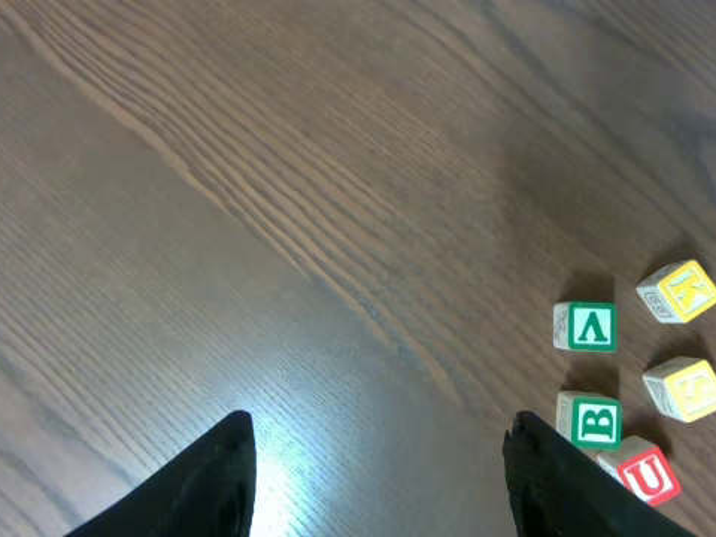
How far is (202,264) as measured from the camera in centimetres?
35.8

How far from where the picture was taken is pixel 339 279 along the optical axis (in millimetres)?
347

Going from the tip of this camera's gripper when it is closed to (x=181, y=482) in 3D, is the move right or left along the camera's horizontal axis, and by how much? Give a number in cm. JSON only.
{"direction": "left", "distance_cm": 2.7}

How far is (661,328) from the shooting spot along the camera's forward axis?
12.67 inches

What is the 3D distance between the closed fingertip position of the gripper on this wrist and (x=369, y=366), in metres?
0.25

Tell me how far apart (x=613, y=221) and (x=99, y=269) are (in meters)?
0.38

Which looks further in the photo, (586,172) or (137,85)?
(137,85)

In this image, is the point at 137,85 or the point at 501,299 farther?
the point at 137,85

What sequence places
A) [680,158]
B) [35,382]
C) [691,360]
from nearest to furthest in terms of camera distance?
[691,360], [680,158], [35,382]

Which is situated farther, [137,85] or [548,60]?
[137,85]

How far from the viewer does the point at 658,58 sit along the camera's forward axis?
0.34 meters

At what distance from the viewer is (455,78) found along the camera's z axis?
1.169 feet

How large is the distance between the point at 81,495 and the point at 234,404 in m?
0.13

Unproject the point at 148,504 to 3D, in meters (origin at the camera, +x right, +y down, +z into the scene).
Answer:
(-0.027, 0.030, 0.062)

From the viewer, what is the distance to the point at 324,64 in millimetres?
367

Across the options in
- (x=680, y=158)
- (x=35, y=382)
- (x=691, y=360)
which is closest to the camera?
(x=691, y=360)

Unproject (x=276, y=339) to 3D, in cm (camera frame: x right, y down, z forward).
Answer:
(-5.7, 5.0, 34.7)

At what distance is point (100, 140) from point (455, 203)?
27.4 cm

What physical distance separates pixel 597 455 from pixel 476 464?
0.263 feet

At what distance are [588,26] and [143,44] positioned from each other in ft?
1.12

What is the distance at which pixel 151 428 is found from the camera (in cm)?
34.8

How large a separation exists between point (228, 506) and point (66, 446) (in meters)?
0.34

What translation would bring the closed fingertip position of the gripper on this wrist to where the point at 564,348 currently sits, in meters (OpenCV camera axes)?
(0.132, 0.018, 0.216)

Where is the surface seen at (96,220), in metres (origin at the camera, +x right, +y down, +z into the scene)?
(-0.197, -0.036, 0.370)

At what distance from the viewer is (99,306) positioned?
362 mm

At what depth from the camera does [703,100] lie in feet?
1.10

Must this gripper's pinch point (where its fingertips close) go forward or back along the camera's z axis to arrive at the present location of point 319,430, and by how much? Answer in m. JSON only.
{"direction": "forward", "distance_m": 0.241}
